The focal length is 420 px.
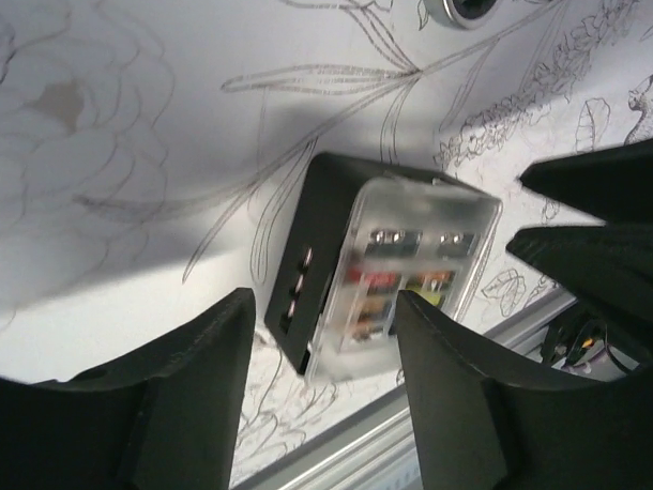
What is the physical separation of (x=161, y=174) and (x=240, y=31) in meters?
0.051

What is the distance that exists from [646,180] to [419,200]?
0.094 metres

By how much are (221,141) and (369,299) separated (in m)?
0.081

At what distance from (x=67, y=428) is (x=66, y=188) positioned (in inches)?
3.66

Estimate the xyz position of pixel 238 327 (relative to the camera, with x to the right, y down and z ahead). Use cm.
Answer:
(-2.7, 2.5, 12.7)

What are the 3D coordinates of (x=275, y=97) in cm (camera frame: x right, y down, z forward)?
(-1.7, -5.1, 14.4)

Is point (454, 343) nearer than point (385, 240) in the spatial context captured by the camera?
Yes

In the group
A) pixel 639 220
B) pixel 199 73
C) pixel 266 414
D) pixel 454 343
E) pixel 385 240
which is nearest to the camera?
pixel 454 343

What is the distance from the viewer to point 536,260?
0.541 feet

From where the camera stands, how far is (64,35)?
10.6 cm

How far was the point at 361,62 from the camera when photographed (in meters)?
0.155

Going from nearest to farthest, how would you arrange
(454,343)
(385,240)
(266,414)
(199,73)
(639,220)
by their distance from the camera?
(454,343) → (199,73) → (385,240) → (639,220) → (266,414)

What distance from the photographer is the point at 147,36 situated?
0.116 meters

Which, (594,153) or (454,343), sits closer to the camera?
(454,343)

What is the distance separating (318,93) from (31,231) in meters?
0.103

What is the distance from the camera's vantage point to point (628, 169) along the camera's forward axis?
0.164m

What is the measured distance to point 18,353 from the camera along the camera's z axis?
13.9 cm

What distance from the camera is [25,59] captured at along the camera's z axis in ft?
0.342

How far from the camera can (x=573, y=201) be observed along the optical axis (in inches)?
7.27

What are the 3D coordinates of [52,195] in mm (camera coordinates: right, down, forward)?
(-80, -15, 122)

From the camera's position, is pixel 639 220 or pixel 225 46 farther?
pixel 639 220

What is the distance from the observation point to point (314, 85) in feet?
0.489

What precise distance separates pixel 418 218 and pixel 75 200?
116mm
